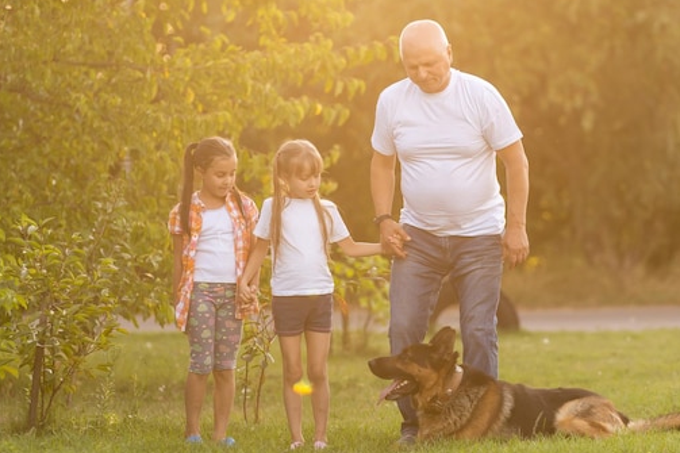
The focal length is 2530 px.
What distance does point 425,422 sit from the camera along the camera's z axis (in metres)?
14.2

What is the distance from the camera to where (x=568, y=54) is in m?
45.7

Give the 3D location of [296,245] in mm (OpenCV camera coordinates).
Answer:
(-242, 106, 14160)

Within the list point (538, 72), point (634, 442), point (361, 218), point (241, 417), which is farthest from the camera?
point (361, 218)

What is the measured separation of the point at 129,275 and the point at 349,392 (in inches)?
175

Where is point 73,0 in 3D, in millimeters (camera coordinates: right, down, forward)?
(-2126, -1803, 20203)

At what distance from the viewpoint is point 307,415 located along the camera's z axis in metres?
19.6

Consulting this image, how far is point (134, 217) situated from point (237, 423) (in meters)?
2.70

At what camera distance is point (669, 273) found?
5139cm

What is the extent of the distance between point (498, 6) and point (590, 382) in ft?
74.9

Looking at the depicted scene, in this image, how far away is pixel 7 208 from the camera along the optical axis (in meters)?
20.3

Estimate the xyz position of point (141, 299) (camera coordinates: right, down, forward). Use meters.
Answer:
(-1.53, 0.56, 19.49)

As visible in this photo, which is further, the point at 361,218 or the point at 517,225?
the point at 361,218

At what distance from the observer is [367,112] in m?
49.2

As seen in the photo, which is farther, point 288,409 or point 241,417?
point 241,417

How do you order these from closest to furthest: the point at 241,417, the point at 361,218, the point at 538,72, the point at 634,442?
the point at 634,442
the point at 241,417
the point at 538,72
the point at 361,218

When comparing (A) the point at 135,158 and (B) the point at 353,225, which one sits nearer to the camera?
(A) the point at 135,158

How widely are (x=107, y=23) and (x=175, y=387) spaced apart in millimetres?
4247

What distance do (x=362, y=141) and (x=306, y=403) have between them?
92.0ft

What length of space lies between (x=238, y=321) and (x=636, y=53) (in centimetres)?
3209

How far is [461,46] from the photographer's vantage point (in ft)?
150

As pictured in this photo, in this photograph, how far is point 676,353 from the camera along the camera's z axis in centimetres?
2855

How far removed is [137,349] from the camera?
30041 mm
